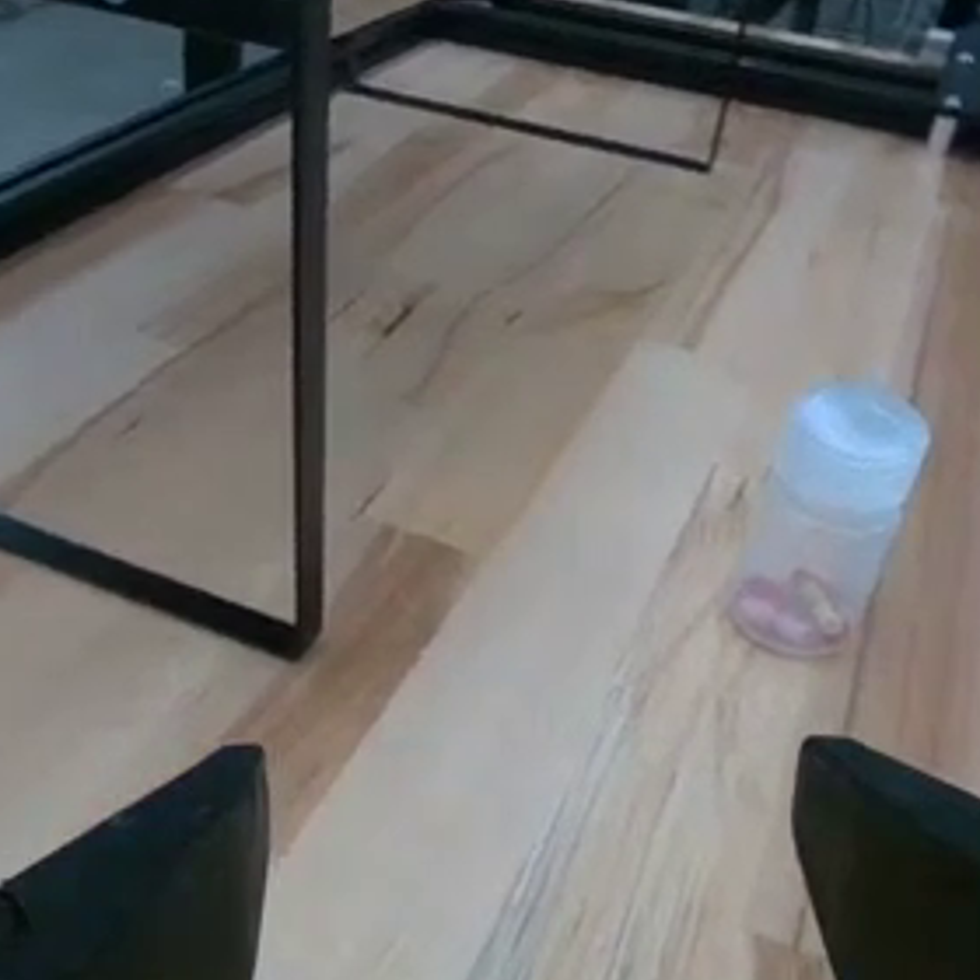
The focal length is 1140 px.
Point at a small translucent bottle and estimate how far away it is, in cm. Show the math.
Position in the image: (855, 439)
Edge pixels: (775, 650), (876, 385)
Span in pixels = √((876 - 775)² + (650 - 385)²) = 284 px
Physical span ≈ 7.0 cm
Distance from the camera = focal length × physical span / span in pixels = 1140 × 7.0 / 284 = 28.1 cm
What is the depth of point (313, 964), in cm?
21.1
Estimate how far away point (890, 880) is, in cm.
8.8
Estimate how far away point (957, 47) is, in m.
0.638
